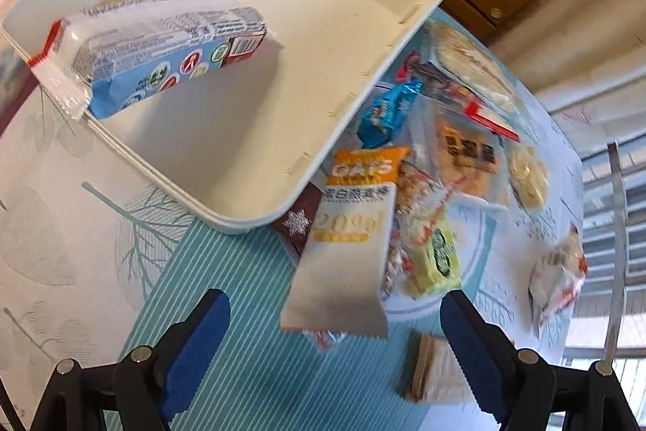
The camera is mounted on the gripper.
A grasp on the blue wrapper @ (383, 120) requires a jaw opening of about 2.7 centimetres.
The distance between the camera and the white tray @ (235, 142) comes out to 19.6 centimetres.
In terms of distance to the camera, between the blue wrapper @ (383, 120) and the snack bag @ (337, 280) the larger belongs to the blue wrapper.
